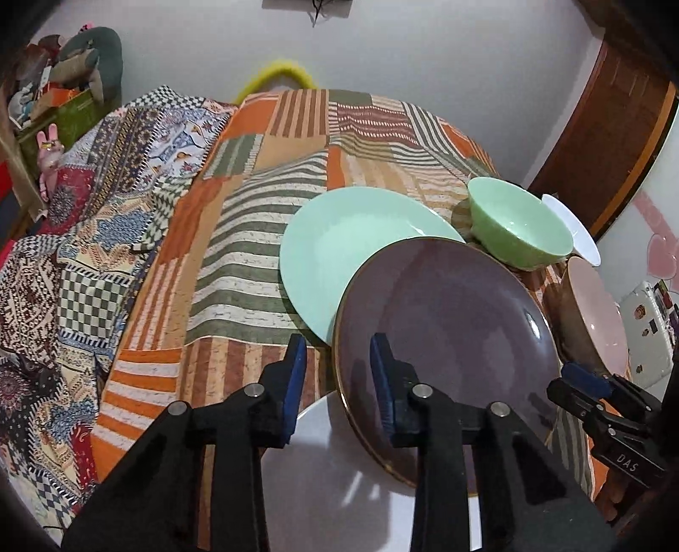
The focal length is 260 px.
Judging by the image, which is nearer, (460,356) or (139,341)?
(460,356)

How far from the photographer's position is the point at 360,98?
55.6cm

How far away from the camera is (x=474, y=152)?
1.952 feet

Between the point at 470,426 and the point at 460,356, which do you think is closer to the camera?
the point at 470,426

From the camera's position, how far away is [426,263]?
0.615ft

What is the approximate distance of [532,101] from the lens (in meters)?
1.179

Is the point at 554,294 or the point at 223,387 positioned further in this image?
the point at 554,294

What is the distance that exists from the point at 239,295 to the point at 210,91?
1365 millimetres

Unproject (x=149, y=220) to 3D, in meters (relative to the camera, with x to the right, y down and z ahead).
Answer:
(-0.340, -0.099, 0.370)

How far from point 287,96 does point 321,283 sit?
57.0 cm

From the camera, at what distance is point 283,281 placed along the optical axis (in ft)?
0.593

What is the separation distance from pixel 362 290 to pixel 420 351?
2.15 inches

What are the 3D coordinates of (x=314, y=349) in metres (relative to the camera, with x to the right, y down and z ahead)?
(-0.017, 0.050, 0.174)

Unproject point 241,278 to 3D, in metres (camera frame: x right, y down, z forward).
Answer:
(-0.076, 0.002, 0.191)

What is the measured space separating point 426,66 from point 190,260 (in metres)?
1.533

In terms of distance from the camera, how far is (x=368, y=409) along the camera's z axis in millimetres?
120

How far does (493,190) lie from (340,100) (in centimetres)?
46.7

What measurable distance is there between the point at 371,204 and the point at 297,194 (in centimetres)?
7.6

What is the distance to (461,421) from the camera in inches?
2.53

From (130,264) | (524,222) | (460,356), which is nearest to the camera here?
(460,356)

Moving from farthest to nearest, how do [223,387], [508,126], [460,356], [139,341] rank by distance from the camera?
[508,126], [139,341], [460,356], [223,387]

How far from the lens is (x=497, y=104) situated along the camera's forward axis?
1.239m

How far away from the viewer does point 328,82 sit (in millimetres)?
1085
